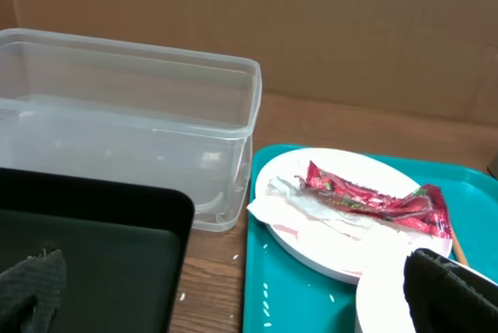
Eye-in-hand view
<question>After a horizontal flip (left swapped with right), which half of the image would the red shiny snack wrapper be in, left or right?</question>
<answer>Left</answer>
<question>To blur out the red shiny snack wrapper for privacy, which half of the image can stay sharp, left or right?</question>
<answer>Left</answer>
